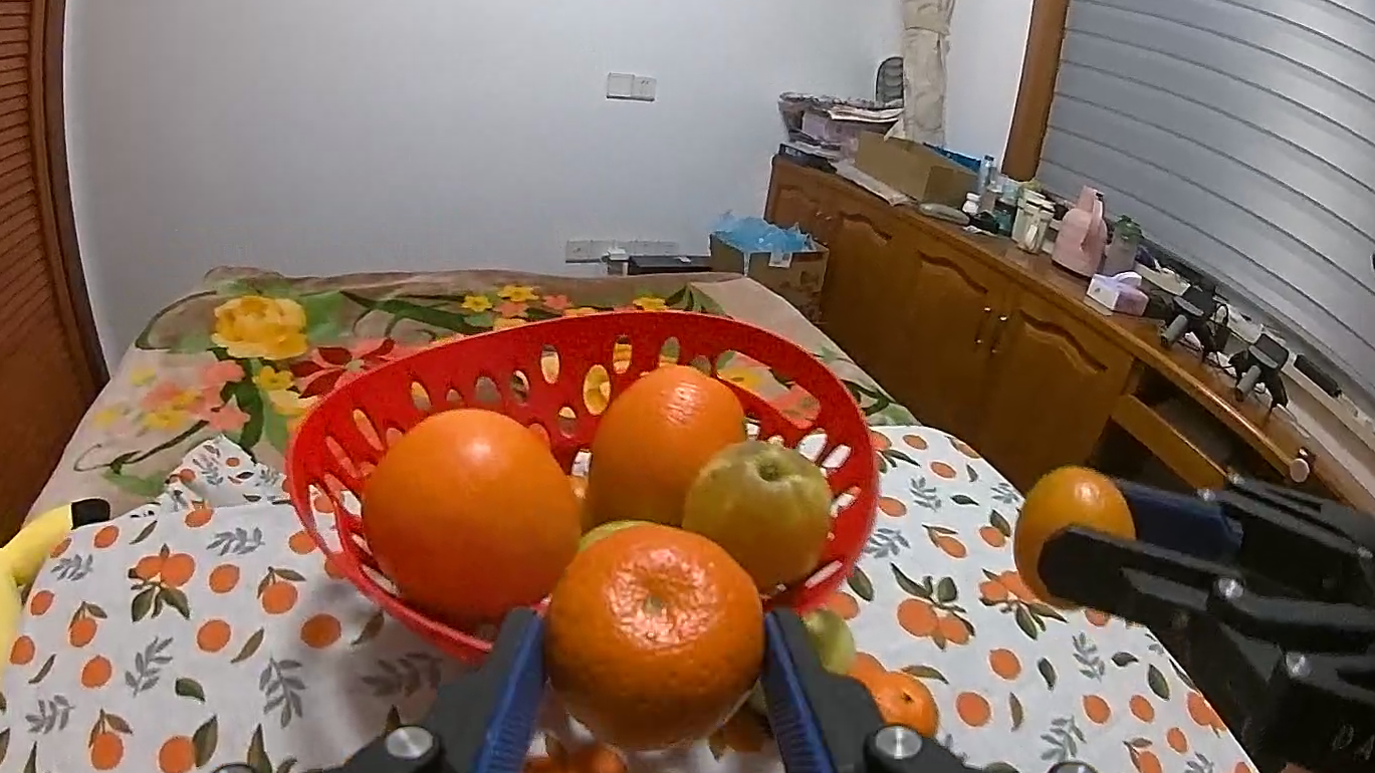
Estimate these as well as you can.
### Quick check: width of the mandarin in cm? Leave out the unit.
4.1

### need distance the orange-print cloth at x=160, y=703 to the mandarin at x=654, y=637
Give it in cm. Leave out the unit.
26.2

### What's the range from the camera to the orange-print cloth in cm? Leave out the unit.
20.2

